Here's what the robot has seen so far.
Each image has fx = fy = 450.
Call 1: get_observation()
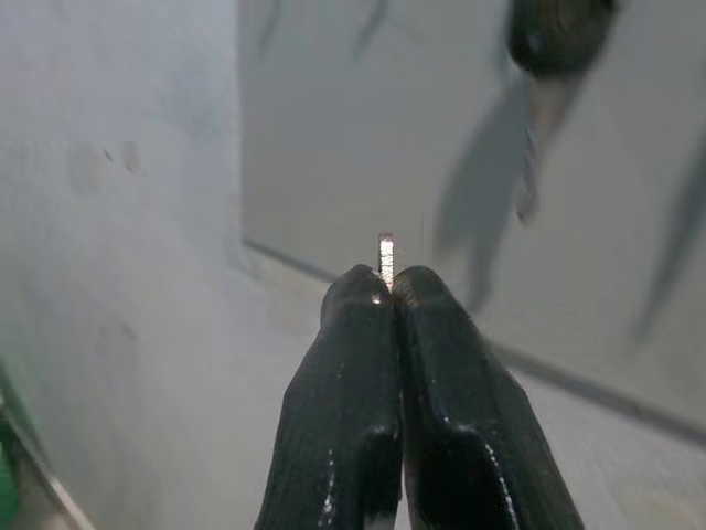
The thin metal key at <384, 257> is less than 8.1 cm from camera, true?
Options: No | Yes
No
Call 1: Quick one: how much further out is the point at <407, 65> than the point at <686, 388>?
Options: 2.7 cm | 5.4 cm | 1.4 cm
2.7 cm
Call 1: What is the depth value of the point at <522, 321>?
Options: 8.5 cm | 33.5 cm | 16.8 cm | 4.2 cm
16.8 cm
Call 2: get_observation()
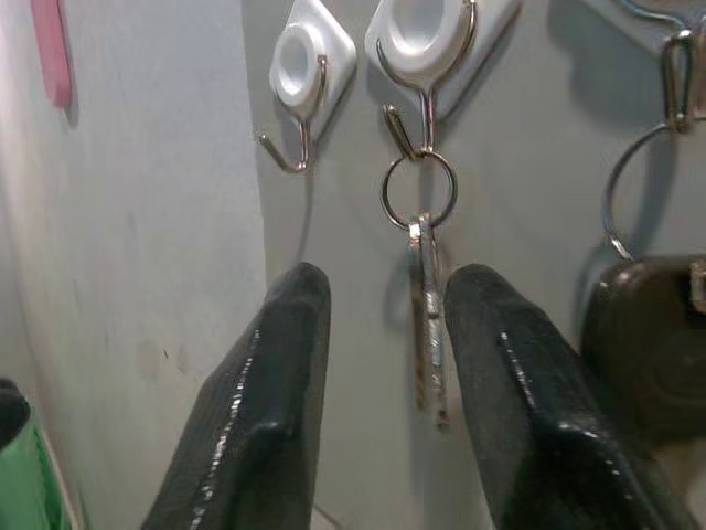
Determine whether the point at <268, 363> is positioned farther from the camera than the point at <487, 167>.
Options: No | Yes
No
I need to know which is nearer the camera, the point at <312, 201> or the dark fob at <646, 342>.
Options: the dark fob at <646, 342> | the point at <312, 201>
the dark fob at <646, 342>
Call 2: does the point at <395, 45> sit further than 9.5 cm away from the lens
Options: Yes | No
Yes
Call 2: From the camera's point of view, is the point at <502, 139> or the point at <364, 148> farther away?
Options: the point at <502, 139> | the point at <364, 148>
the point at <364, 148>
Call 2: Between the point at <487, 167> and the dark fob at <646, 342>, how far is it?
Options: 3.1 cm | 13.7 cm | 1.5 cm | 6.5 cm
6.5 cm
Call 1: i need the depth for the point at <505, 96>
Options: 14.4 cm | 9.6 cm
14.4 cm
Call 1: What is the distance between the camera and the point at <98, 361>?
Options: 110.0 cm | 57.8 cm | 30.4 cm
57.8 cm
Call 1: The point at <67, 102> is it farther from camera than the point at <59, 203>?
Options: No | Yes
No
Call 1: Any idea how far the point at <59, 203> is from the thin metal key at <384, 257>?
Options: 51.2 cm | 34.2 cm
51.2 cm
